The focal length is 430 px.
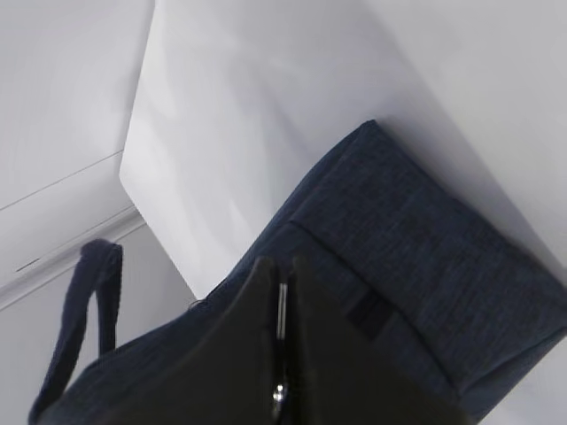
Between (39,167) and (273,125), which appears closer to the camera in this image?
(273,125)

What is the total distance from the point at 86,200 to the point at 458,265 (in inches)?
25.63

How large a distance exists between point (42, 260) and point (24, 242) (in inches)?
4.77

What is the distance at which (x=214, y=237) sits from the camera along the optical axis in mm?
552

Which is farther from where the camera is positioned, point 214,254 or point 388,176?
point 214,254

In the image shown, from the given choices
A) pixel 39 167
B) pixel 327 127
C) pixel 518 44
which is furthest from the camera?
pixel 39 167

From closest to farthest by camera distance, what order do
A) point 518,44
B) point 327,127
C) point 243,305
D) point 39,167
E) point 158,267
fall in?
point 243,305, point 518,44, point 327,127, point 39,167, point 158,267

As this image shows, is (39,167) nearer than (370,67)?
No

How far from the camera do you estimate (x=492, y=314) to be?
189 mm

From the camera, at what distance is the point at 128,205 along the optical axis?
86.9 cm

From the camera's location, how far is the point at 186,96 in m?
0.40

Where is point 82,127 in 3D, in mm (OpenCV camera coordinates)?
(-243, -82, 525)

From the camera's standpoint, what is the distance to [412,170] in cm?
21.7

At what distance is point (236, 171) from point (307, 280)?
31.1 cm

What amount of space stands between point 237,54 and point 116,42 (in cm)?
18.7

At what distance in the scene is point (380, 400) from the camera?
0.06 m

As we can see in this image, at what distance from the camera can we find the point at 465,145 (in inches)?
8.33

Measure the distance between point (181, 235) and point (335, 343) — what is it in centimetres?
61.6

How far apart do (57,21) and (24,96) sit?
0.309ft

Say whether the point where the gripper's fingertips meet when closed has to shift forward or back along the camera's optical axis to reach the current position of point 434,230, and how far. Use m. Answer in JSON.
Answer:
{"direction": "forward", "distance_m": 0.082}

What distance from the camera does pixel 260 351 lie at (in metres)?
0.07

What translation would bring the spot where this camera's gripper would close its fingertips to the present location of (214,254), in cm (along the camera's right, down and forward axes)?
(-9.4, 5.3, 46.7)

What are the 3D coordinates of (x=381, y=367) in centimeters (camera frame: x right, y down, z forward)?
(1.6, 2.8, 7.1)

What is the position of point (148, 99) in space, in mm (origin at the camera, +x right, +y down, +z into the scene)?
(-151, -107, 482)

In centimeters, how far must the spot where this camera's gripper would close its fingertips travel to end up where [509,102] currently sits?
13.1

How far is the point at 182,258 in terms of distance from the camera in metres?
0.73

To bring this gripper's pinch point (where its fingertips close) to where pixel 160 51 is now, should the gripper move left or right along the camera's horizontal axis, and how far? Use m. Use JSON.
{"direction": "left", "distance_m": 0.112}
